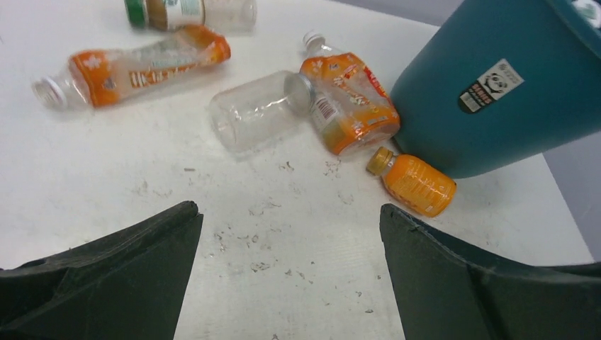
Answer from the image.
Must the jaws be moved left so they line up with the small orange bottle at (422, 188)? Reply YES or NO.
NO
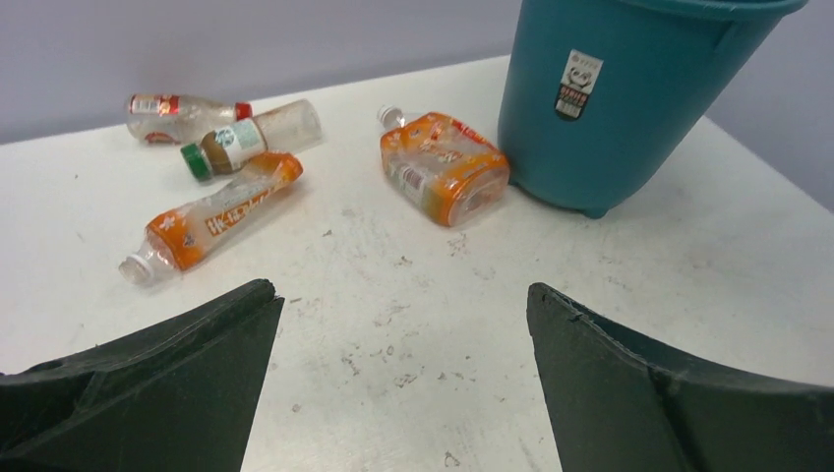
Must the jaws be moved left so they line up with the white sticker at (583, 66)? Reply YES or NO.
NO
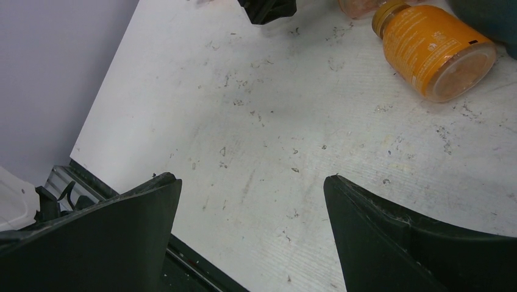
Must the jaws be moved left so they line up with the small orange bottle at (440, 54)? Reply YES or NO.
NO
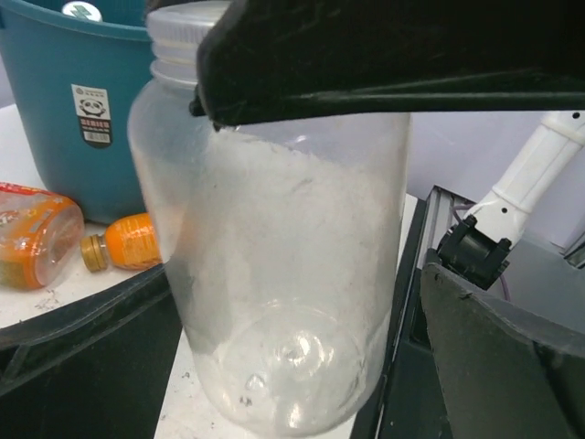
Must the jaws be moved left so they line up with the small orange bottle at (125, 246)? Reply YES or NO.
YES
